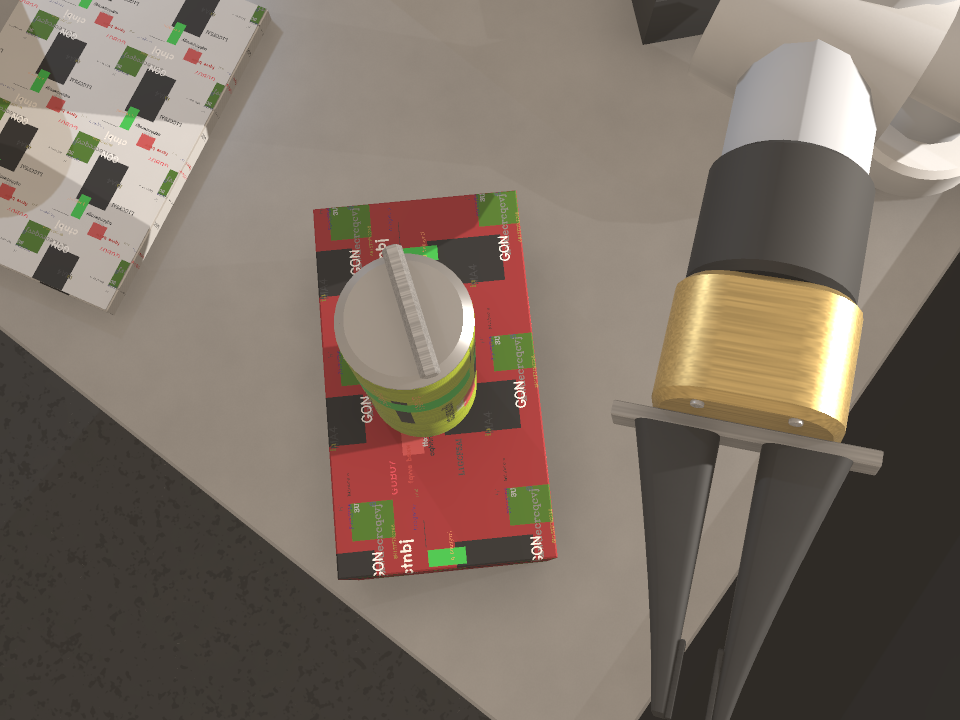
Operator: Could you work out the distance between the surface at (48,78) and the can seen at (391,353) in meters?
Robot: About 0.386 metres.
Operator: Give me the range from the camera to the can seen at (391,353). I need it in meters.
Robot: About 0.376 metres.
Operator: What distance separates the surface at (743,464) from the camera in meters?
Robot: About 0.589 metres.
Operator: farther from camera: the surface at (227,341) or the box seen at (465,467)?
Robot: The surface at (227,341).
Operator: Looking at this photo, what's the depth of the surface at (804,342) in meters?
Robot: About 0.354 metres.
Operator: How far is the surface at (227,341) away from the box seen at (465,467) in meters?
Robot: About 0.188 metres.
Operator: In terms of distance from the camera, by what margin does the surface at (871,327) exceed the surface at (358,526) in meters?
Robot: About 0.111 metres.
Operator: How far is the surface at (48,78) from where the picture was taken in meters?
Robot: About 0.629 metres.
